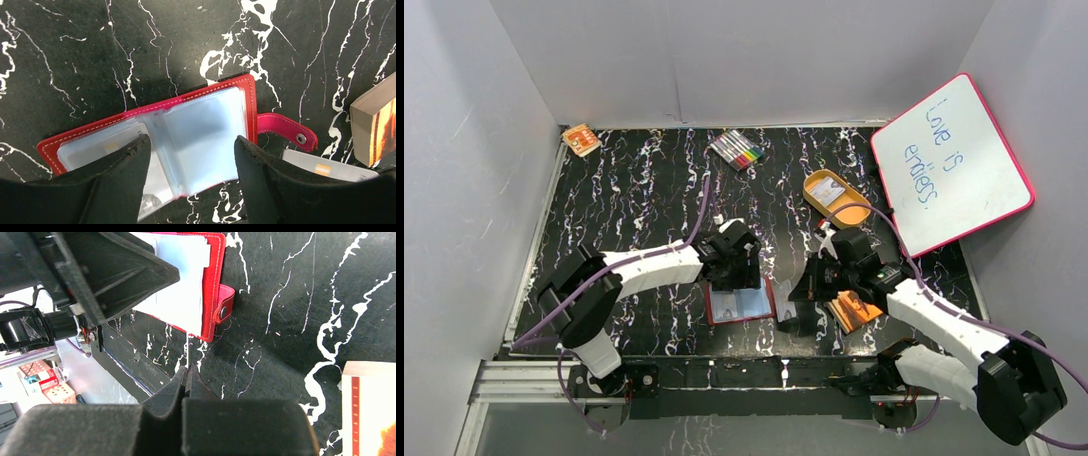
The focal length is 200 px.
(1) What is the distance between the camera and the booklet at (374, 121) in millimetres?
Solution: 201 millimeters
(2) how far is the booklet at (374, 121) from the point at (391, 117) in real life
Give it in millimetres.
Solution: 30 millimeters
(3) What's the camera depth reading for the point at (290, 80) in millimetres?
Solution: 174 millimeters
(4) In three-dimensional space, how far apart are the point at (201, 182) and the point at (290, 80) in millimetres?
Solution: 121 millimeters
